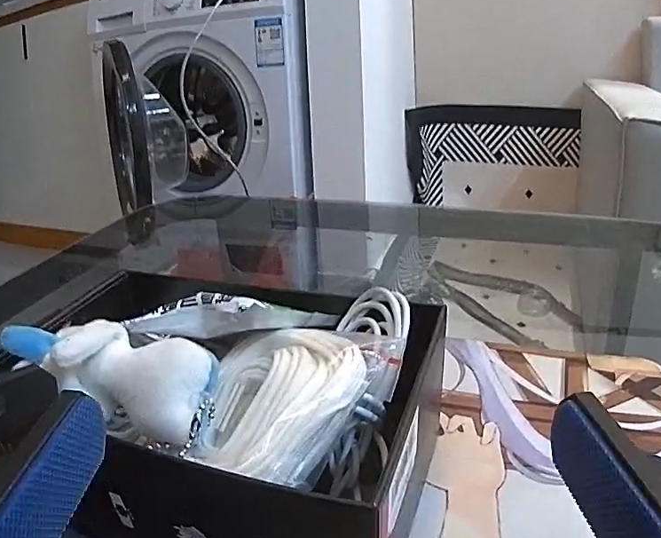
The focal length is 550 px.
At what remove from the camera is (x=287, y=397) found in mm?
177

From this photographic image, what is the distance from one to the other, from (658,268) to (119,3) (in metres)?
1.324

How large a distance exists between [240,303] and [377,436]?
7.5 cm

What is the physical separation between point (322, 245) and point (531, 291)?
0.220 meters

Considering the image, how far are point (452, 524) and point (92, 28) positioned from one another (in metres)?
1.453

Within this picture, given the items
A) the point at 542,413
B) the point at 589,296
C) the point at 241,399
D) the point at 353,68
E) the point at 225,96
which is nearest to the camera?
the point at 241,399

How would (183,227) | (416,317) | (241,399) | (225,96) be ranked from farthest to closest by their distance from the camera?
(225,96) → (183,227) → (416,317) → (241,399)

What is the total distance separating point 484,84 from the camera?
1.530 metres

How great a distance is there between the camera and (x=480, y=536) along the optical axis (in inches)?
7.83

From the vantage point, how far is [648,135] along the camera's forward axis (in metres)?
0.742

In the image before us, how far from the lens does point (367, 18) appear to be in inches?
44.00

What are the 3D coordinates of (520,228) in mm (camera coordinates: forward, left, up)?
(561, -204, 42)

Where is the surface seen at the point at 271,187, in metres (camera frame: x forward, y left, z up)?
(1.255, 0.138, 0.188)

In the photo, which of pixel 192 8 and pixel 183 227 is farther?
pixel 192 8

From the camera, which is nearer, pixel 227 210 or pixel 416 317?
pixel 416 317

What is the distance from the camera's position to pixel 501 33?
1.446 m

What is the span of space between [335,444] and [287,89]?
1.081 metres

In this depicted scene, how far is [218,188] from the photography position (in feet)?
4.315

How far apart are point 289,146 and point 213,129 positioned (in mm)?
212

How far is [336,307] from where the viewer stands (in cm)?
24.9

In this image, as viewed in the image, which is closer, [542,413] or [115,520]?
[115,520]

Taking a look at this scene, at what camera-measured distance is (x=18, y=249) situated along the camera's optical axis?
6.026 feet

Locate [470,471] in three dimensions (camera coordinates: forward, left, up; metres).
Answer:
(0.235, -0.065, -0.095)
